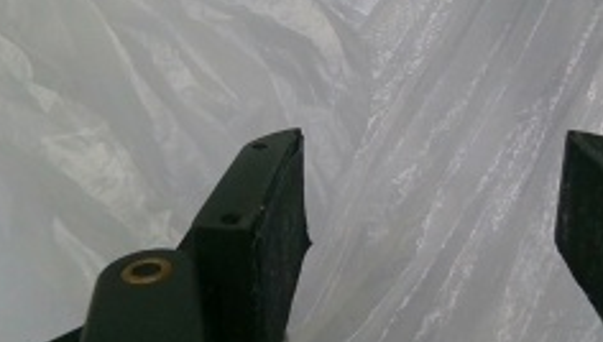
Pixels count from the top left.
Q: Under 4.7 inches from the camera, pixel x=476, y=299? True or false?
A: false
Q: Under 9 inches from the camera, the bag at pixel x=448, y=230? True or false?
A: true
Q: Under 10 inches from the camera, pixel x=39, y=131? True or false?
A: true
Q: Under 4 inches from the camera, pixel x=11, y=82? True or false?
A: false
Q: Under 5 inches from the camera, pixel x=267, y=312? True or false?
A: true
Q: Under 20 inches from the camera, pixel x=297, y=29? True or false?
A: true
